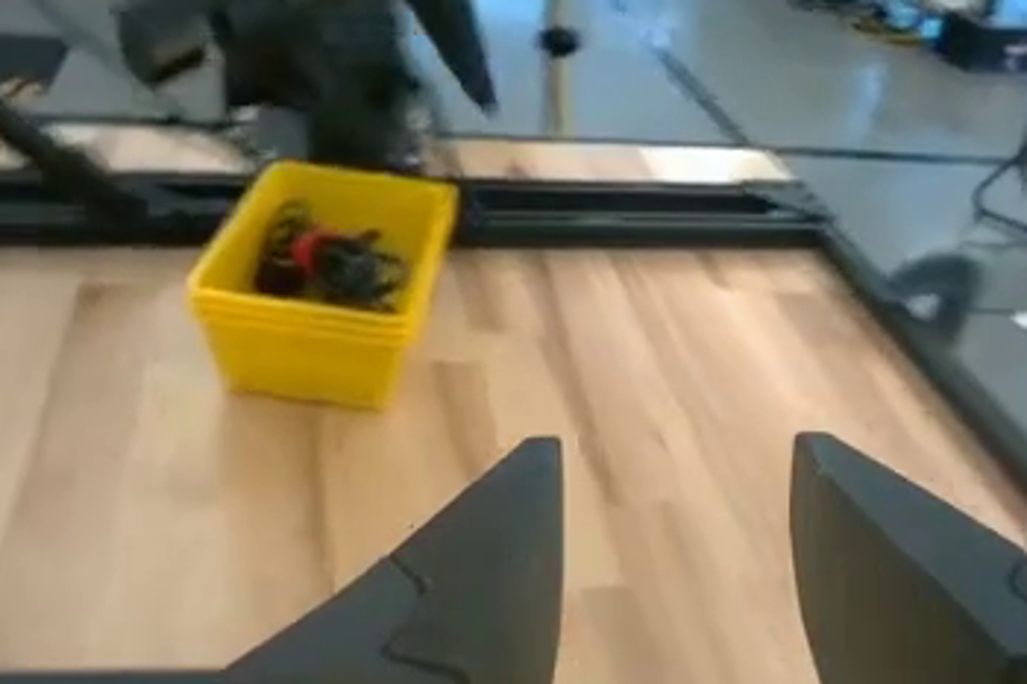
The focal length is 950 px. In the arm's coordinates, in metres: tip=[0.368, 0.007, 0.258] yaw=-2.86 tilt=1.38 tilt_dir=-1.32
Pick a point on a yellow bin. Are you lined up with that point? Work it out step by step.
Yellow bin: at (297, 350)
Going straight down, the gripper lands: below the image
Gap right in the image ≈ -0.130 m
Gap up in the image ≈ 0.323 m
Image right, in the arm's axes = (cos(yaw), sin(yaw)) = (cos(-2.86), sin(-2.86)) = (-0.961, -0.278)
Image up, in the arm's axes = (-sin(yaw), cos(yaw)) = (0.278, -0.961)
Move = gap right × image right + gap up × image up = -0.130 × (-0.961, -0.278) + 0.323 × (0.278, -0.961) = (0.215, -0.274) m
New position = tip + move = (0.368, 0.007) + (0.215, -0.274) = (0.583, -0.267) m
Distance to move = √(0.215² + (-0.274)²) = 0.348 m
Lined up (within 0.02 m)? 0.348 ≥ 0.02, so no
